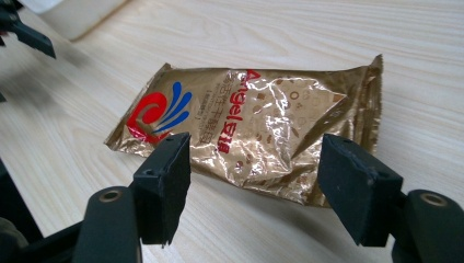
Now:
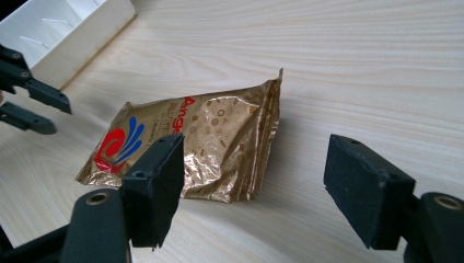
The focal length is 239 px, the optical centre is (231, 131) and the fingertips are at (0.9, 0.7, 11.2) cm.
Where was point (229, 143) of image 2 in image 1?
[303, 133]
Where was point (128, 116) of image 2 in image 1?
[171, 80]
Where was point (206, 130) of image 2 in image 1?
[274, 113]
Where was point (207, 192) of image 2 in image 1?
[275, 186]
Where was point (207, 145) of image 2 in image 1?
[275, 130]
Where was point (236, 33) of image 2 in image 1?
[299, 5]
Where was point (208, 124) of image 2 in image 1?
[277, 106]
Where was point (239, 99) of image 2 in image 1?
[318, 83]
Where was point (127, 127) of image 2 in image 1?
[170, 93]
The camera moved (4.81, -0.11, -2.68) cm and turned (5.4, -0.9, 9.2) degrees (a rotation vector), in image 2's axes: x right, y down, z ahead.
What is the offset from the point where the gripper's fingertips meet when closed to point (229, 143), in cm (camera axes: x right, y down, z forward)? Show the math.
Same point in image 1: (303, 133)
Lens distortion: small
Without the rotation = (303, 133) rotated by (-5.4, 0.9, -9.2) degrees = (309, 144)
Parallax in x = 309 - 229 = 80 px
Pixels from centre = 309 - 231 = 78 px
Depth = (focal length * move right - pixels from centre * move ahead) / parallax = (239 * 4.81 - 78 * (-2.68)) / 80 = (1149.59 - (-209.04)) / 80 = 1358.63 / 80 = 17.0 cm
Right of the camera = (x - centre x) * depth / focal length = (229 - 231) * 17.0 / 239 = -0.1 cm
Down from the camera = (y - centre y) * depth / focal length = (143 - 131) * 17.0 / 239 = 0.9 cm
From the fingertips = (right, down, depth) - fingertips = (-0.1, 0.9, 17.0) - (0.9, 0.7, 11.2) = (-1.0, 0.2, 5.8) cm
If I closed now, would that point be between the fingertips? no
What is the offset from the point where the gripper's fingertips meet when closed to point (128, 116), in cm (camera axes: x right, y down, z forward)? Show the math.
Same point in image 1: (171, 80)
Lens distortion: small
Without the rotation = (171, 80) rotated by (-5.4, 0.9, -9.2) degrees = (170, 113)
Parallax in x = 170 - 128 = 42 px
Pixels from centre = 170 - 231 = -61 px
Depth = (focal length * move right - pixels from centre * move ahead) / parallax = (239 * 4.81 - (-61) * (-2.68)) / 42 = (1149.59 - 163.48) / 42 = 986.11 / 42 = 23.5 cm
Right of the camera = (x - centre x) * depth / focal length = (128 - 231) * 23.5 / 239 = -10.1 cm
Down from the camera = (y - centre y) * depth / focal length = (116 - 131) * 23.5 / 239 = -1.5 cm
From the fingertips = (right, down, depth) - fingertips = (-10.1, -1.5, 23.5) - (0.9, 0.7, 11.2) = (-11.0, -2.2, 12.3) cm
If I closed now, would that point be between the fingertips? no
